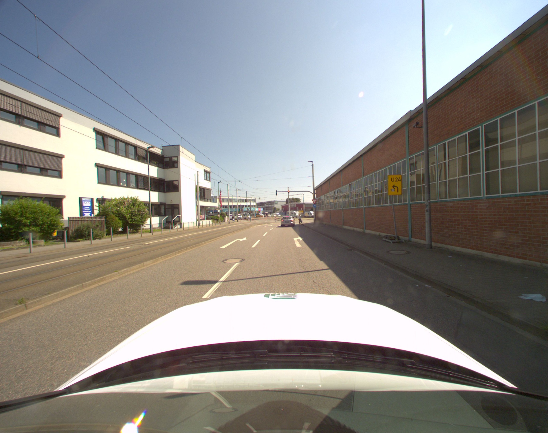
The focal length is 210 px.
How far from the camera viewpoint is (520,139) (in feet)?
16.4

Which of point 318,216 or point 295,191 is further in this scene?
point 295,191

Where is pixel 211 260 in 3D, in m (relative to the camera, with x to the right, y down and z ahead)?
(-2.36, 1.58, 7.23)

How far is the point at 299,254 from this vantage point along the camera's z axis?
26.9 ft

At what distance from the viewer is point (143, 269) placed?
6.19 m

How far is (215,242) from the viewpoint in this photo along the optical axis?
12179 mm

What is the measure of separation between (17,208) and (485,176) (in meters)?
22.4

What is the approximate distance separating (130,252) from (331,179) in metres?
19.5

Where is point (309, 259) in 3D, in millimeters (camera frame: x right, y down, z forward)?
(1092, 1488, 7011)

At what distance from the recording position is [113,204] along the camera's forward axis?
19.5 metres

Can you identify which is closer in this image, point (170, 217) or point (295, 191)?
point (170, 217)

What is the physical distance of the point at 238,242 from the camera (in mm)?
12049

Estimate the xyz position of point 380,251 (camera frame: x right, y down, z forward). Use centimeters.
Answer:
(373, 131, 742)

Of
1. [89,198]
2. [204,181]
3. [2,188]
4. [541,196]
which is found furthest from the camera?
[204,181]

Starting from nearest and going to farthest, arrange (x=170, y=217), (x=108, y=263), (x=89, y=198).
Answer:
(x=108, y=263) → (x=89, y=198) → (x=170, y=217)

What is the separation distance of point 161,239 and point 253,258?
10.3m

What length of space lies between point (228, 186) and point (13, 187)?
30.7m

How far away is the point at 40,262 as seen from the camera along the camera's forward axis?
7.09 meters

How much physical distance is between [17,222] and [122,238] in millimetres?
5246

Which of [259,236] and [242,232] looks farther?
[242,232]

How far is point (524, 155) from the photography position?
16.3ft

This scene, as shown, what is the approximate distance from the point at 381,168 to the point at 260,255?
8.33m

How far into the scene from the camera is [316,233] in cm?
1720
